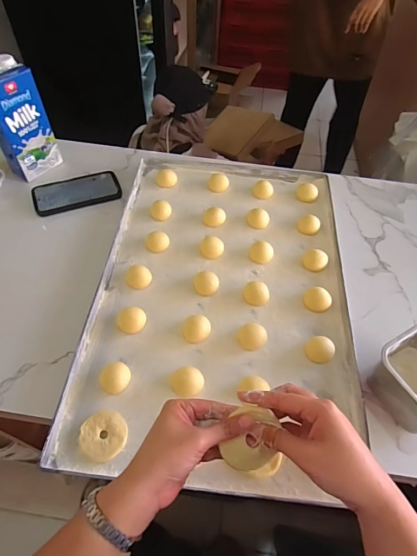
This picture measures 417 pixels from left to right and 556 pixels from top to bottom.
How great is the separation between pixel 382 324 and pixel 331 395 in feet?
0.503

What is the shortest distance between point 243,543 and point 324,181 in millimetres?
1034

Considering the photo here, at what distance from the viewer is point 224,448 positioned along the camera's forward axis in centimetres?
34.7

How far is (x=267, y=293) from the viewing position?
0.585 m

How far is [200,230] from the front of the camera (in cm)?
67.2

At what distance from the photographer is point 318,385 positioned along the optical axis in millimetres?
515

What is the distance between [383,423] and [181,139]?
1018 mm

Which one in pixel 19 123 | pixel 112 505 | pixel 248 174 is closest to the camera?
pixel 112 505

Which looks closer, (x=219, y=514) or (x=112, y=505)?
(x=112, y=505)

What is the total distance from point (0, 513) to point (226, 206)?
4.005 ft

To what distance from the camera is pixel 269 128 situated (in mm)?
1459

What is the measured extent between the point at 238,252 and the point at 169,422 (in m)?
0.371

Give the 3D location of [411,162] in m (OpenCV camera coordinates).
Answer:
(0.742, -0.422, 1.278)

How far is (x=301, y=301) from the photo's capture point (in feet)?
1.944

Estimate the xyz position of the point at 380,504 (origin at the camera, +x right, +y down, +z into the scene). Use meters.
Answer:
(0.137, 0.180, 0.278)

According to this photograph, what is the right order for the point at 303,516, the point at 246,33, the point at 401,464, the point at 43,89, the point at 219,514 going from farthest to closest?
1. the point at 246,33
2. the point at 43,89
3. the point at 219,514
4. the point at 303,516
5. the point at 401,464

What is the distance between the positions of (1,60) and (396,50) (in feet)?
5.708

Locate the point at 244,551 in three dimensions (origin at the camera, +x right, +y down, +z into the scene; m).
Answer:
(0.105, 0.798, 1.020)

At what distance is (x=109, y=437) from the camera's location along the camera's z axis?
0.453 m

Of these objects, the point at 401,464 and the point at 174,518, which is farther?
the point at 174,518

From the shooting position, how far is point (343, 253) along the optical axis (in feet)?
2.126

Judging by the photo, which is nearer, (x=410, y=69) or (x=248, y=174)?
(x=248, y=174)

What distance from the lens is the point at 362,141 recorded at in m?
1.851
